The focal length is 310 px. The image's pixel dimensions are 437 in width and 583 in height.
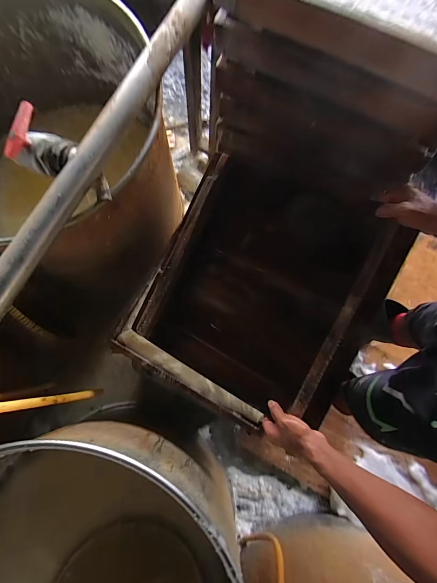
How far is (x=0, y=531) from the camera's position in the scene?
3.104 ft

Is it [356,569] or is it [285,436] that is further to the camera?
[356,569]

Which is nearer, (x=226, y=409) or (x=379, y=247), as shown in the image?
(x=379, y=247)

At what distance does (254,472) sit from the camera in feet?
4.160

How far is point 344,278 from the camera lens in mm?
594

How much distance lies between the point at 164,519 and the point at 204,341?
593mm

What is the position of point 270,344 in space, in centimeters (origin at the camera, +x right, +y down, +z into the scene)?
(10.5, 10.8, 63.7)

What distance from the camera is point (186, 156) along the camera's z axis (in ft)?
5.234

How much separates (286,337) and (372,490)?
0.910ft

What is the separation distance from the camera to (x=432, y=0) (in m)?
0.560

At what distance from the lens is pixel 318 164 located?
0.783 m

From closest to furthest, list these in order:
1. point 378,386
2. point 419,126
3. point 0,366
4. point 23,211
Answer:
point 419,126, point 378,386, point 0,366, point 23,211

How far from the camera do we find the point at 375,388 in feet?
2.323

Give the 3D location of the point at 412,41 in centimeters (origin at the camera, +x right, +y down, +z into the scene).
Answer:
(31.3, -40.2, 50.3)

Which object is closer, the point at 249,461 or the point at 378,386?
the point at 378,386

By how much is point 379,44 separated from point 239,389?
0.668m

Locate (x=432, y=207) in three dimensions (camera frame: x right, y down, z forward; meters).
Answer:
(0.353, -0.139, 0.516)

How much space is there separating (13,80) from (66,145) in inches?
29.72

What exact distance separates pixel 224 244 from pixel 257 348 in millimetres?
242

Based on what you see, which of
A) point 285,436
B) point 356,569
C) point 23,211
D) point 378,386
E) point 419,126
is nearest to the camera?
point 285,436

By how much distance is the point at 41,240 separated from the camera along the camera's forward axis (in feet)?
2.106

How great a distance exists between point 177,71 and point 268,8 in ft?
4.503

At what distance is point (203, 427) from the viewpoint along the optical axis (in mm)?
1306
